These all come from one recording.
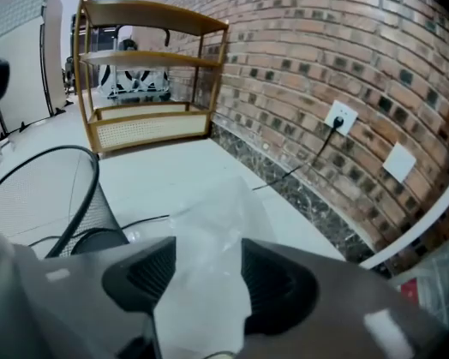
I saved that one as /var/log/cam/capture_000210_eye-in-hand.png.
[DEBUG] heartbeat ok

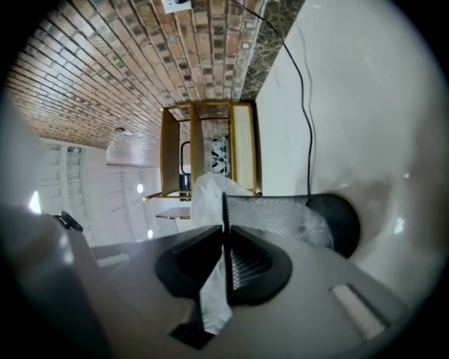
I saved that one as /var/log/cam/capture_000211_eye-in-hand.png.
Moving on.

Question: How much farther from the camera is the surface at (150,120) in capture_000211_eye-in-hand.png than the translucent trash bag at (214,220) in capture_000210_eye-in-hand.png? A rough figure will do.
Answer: 17 in

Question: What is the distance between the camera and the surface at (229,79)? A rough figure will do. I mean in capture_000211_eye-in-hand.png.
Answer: 20 in

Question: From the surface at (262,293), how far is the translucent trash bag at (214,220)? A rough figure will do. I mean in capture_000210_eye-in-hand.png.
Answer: 14 in

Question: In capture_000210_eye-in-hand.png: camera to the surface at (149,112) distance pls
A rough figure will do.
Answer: 28 in

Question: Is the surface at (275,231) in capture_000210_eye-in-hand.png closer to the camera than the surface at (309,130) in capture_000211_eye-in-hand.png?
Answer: no

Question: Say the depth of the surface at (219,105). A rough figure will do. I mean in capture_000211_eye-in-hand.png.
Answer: 30 in

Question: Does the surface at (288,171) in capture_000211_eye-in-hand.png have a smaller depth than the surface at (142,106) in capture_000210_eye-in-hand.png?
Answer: yes

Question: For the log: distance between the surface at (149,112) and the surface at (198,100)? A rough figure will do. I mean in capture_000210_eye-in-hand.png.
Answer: 14 in

